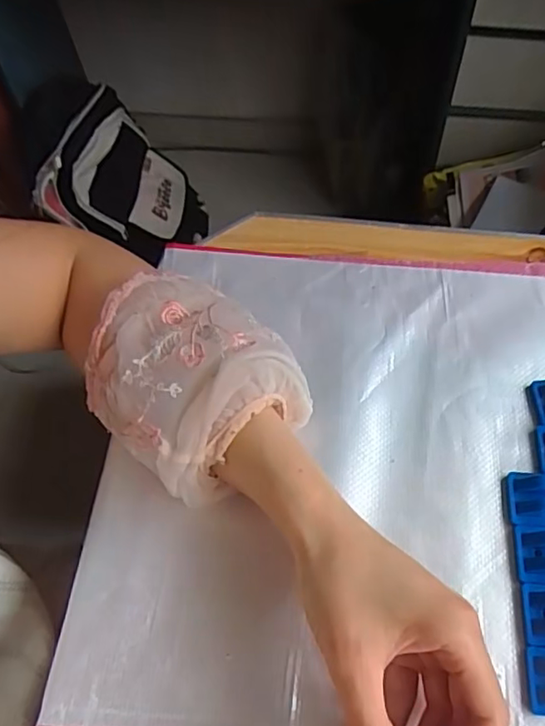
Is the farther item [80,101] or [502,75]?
[80,101]

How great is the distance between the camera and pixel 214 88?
58.92 inches

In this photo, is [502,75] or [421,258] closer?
[421,258]

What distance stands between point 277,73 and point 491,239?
1120 mm

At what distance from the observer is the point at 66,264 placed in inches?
14.50

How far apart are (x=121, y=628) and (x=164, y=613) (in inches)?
0.94

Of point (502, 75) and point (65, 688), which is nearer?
point (65, 688)

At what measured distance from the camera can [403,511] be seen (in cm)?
34.5

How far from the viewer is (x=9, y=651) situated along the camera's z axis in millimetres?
392

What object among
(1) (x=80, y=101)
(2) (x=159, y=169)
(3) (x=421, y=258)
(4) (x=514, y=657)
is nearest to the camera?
(4) (x=514, y=657)

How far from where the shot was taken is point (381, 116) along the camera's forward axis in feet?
4.91

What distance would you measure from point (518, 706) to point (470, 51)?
106.1 centimetres

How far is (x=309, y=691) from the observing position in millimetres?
290

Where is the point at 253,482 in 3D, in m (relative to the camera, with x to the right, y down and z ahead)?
(-0.009, 0.066, 0.305)

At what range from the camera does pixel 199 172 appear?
180.8 centimetres

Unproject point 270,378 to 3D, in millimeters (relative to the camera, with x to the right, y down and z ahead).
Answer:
(1, 11, 320)

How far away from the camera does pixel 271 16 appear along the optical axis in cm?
116.1

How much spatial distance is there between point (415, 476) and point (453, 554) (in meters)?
0.05

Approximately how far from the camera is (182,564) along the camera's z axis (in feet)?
1.08

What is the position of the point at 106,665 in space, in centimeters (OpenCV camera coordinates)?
(-8.7, 16.3, 30.0)

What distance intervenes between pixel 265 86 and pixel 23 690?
4.620 ft

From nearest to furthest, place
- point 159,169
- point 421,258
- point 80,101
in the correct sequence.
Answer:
point 421,258 → point 80,101 → point 159,169

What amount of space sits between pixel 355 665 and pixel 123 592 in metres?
0.15
